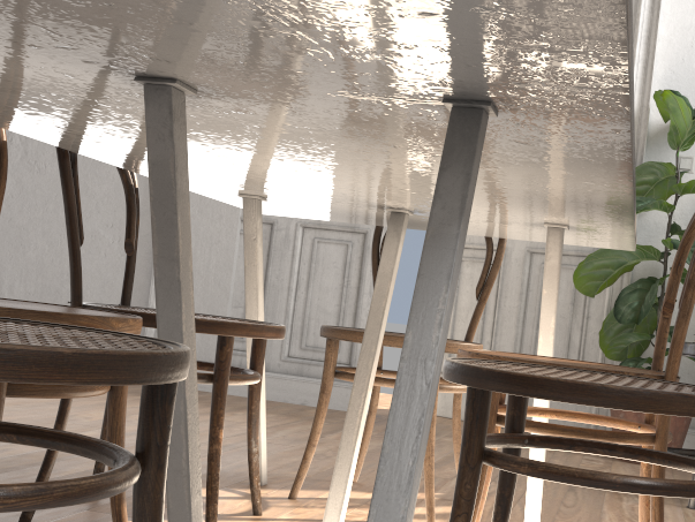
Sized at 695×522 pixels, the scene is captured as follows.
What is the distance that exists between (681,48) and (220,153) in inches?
136

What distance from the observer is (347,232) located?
5111 millimetres

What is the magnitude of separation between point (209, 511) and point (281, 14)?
1.36 meters

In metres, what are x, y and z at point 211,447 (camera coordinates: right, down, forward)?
(-0.27, 0.37, 2.05)

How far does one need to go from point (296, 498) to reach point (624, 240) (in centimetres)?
106

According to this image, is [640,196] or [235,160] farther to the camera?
[640,196]

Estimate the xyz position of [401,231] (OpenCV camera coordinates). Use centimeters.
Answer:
(13, -7, 239)

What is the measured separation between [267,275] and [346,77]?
4.12 meters

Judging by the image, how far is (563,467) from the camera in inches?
49.5

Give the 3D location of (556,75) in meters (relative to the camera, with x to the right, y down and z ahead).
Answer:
(0.20, -0.18, 0.97)

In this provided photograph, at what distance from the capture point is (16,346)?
79 cm

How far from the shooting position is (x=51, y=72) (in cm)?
128

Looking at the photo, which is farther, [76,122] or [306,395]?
[306,395]

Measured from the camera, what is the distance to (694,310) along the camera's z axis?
4.58 metres

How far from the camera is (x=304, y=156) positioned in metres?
1.73

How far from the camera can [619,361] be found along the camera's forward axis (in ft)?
14.8

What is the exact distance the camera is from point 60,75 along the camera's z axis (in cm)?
130

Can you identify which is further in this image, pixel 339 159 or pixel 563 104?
pixel 339 159

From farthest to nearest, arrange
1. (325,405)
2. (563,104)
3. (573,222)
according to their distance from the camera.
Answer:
(325,405) → (573,222) → (563,104)

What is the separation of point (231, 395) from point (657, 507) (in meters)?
3.50

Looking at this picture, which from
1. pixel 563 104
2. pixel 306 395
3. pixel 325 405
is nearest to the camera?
pixel 563 104

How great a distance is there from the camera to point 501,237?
2846mm

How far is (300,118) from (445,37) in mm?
507
